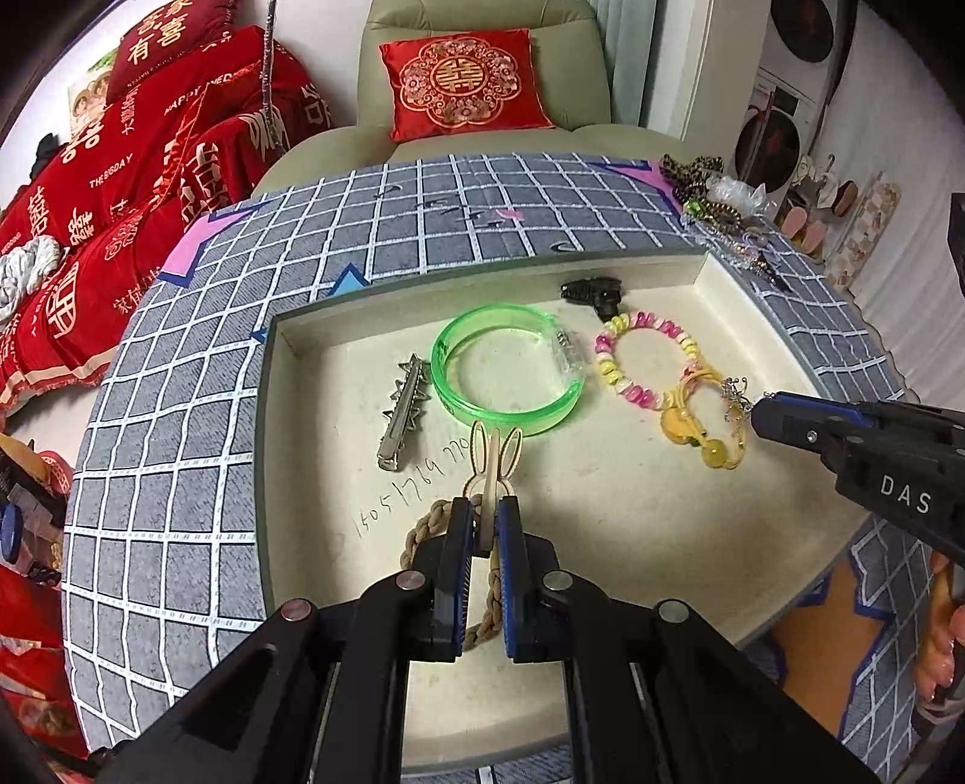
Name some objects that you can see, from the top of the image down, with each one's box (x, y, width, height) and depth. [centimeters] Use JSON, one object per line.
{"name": "white rectangular tray", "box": [256, 254, 609, 518], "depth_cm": 15.1}
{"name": "black hair claw clip", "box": [560, 277, 62, 46], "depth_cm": 21.3}
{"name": "green plastic bracelet", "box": [431, 304, 153, 131], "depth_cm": 19.7}
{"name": "pink yellow bead bracelet", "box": [595, 311, 107, 100], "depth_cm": 17.7}
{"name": "silver metal hair clip", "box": [377, 354, 52, 117], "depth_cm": 16.6}
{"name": "yellow charm bracelet", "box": [661, 366, 87, 103], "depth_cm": 16.6}
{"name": "braided brown hair tie", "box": [399, 494, 103, 157], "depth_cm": 14.2}

